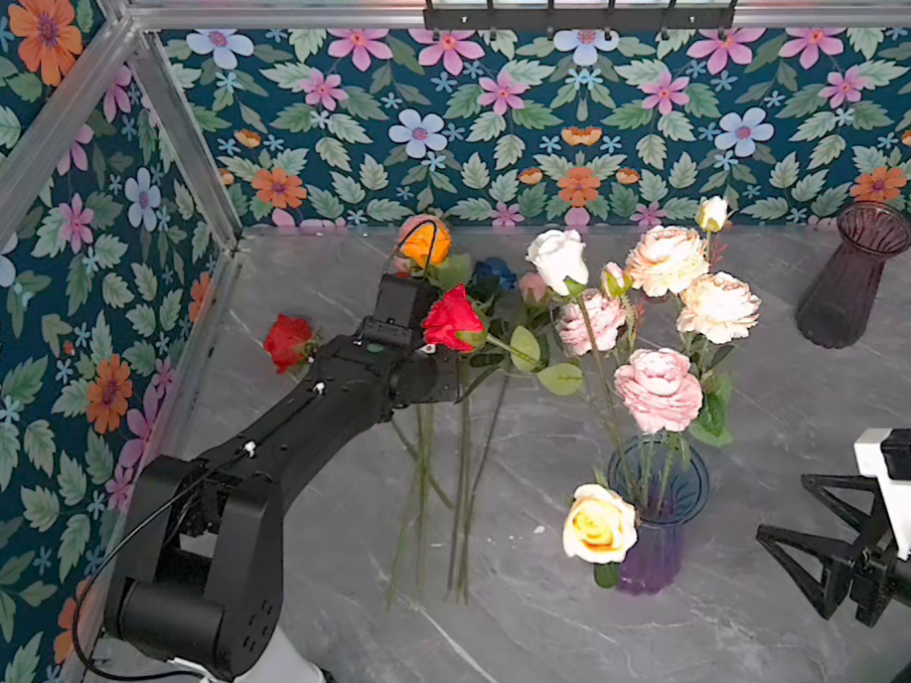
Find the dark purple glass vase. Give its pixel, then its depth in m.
(835, 310), 1.078 m
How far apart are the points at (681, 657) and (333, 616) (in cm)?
40.0
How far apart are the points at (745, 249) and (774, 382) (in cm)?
27.1
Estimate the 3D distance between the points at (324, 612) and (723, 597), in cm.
46.8
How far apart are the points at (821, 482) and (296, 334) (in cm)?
73.3
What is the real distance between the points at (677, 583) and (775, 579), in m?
0.119
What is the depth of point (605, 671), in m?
0.804
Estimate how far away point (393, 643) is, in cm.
82.3
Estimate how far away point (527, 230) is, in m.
1.258
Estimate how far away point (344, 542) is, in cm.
89.4
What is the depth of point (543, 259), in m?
0.617
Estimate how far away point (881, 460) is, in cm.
54.2
